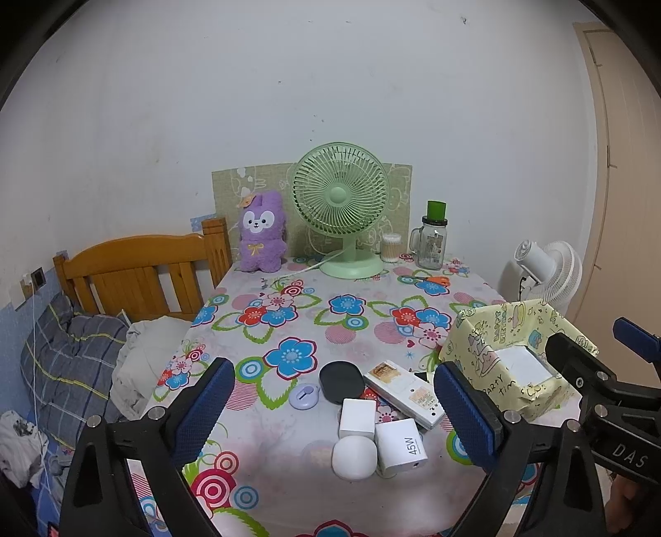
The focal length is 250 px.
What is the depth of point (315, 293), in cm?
56.3
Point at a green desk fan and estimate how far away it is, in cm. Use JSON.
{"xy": [341, 206], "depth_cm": 50.8}
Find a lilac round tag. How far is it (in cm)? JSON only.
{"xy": [304, 395], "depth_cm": 30.4}
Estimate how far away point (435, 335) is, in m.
0.417
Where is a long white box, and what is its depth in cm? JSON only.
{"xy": [402, 391], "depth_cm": 27.7}
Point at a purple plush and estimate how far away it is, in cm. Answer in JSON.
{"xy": [262, 231], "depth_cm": 63.5}
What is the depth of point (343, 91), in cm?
55.5
